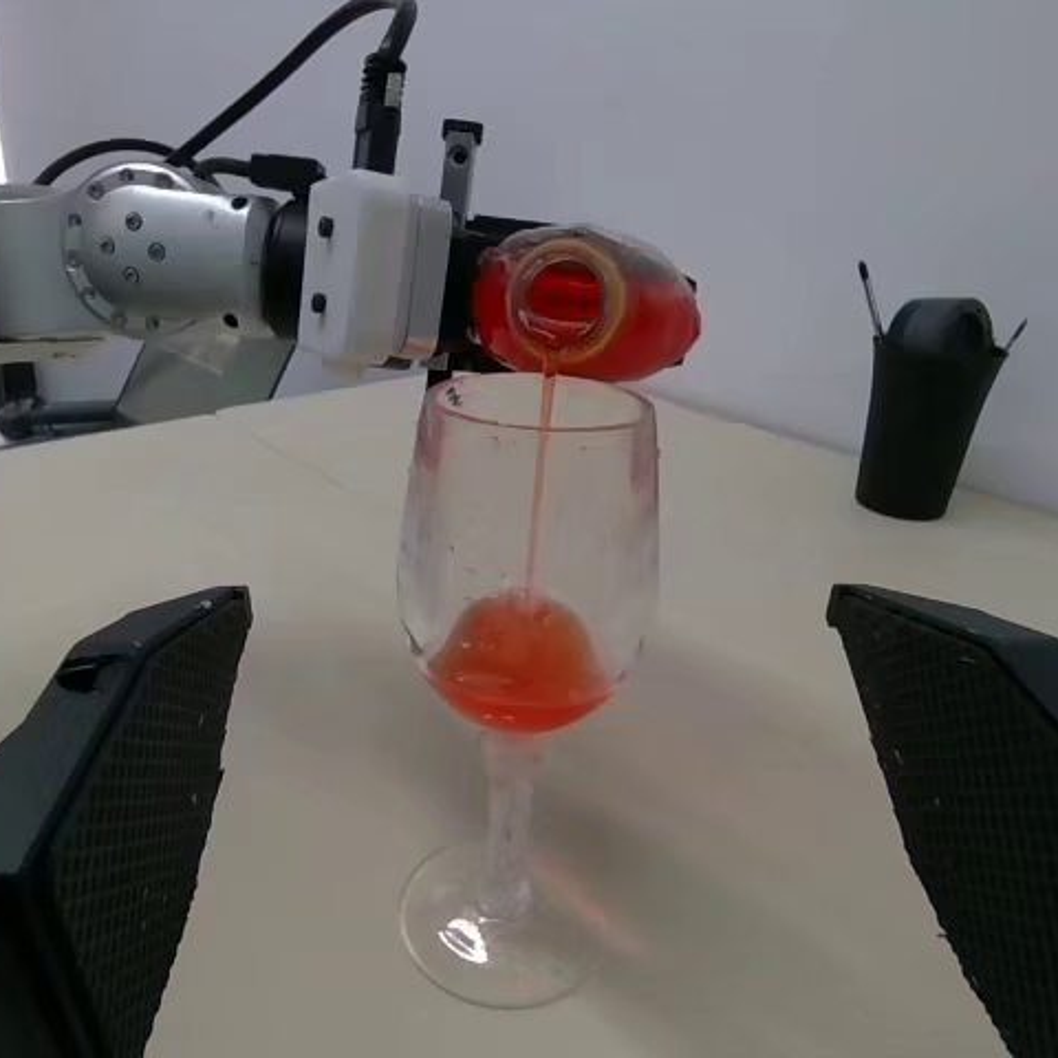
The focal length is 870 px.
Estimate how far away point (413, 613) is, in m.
0.23
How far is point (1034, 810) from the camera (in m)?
0.07
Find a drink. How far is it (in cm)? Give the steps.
Pixel: (519, 666)
Edges: (448, 701), (585, 630)
Span in pixels = √((585 − 448)² + (701 − 630)²) = 154 px
Physical span ≈ 4.2 cm
Depth = focal length × physical span / span in pixels = 870 × 4.2 / 154 = 23.7 cm
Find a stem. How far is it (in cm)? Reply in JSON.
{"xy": [510, 754], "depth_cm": 25.3}
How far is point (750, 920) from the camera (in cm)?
29.2
